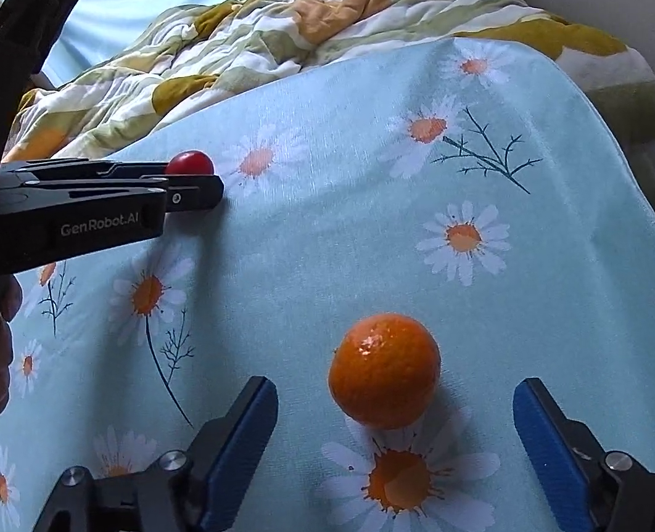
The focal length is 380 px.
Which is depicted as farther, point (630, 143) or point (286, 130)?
point (630, 143)

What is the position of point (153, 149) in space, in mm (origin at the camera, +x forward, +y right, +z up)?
(265, -139, 91)

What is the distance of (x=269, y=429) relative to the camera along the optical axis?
0.11 metres

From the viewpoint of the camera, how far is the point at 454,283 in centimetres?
14.5

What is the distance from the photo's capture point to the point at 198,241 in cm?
19.7

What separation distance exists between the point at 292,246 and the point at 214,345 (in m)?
0.06

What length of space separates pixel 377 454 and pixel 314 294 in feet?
0.23

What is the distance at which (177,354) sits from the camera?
0.547ft

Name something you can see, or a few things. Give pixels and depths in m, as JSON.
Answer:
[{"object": "orange mandarin", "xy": [384, 371], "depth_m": 0.104}, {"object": "tomato", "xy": [192, 163], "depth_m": 0.199}]

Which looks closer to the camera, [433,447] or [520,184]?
[433,447]

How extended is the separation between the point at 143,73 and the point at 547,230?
959mm

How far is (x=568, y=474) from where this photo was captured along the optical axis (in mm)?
61

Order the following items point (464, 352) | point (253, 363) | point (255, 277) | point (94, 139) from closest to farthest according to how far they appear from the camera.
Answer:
1. point (464, 352)
2. point (253, 363)
3. point (255, 277)
4. point (94, 139)

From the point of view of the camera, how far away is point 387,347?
0.11 meters

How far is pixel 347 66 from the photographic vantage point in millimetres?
248

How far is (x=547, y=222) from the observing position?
0.479 feet

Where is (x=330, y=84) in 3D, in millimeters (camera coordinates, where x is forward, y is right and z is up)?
(240, -2, 125)

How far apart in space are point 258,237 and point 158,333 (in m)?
0.07
